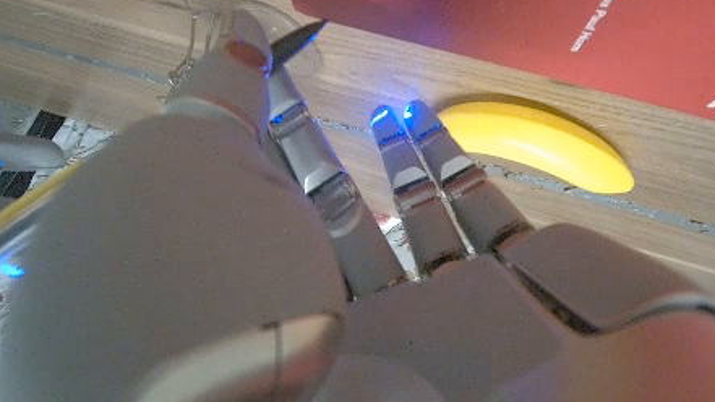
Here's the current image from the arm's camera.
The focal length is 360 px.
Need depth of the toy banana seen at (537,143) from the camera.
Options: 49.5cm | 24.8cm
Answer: 24.8cm
